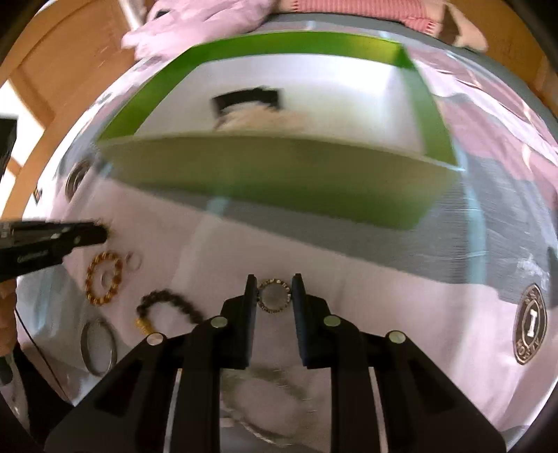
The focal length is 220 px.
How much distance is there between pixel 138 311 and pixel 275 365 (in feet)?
0.372

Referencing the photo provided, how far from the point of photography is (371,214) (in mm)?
129

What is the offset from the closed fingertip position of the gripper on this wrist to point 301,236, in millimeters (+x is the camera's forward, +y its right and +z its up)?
(16, 16, 30)

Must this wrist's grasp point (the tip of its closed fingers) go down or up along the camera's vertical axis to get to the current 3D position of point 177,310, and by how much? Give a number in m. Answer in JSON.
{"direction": "down", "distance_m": 0.024}

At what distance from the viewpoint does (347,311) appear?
0.120 meters

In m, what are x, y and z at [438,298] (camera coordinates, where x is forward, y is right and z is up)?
(0.109, 0.111, -0.049)

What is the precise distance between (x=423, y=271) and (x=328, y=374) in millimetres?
92

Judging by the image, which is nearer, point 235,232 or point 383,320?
point 383,320

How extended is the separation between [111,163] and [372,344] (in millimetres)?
243

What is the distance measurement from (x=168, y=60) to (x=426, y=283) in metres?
0.706

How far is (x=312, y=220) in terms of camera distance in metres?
0.149

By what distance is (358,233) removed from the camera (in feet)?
0.458

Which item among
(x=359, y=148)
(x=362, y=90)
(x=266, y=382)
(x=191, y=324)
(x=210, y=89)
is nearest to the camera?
(x=359, y=148)

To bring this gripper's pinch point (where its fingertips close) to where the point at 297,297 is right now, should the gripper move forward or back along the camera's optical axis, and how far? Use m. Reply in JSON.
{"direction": "back", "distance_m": 0.034}

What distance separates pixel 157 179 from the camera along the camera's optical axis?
0.169 m

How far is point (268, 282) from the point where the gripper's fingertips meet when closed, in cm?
0.9

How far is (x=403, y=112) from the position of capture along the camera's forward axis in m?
0.177

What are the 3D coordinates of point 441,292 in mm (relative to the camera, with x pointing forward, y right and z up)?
(109, 114, -45)

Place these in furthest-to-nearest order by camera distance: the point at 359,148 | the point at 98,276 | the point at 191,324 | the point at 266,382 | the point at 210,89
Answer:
the point at 210,89 > the point at 98,276 > the point at 191,324 > the point at 266,382 > the point at 359,148

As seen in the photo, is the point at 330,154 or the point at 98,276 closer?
the point at 330,154

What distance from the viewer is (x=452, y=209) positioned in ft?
0.421

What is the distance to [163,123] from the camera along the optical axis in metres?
0.213

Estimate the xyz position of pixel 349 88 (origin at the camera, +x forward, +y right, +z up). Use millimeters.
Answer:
(210, 89, 167)

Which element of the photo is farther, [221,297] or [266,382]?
[221,297]

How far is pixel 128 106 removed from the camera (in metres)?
0.160

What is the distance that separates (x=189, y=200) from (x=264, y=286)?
3.90 inches

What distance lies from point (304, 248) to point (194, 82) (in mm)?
271
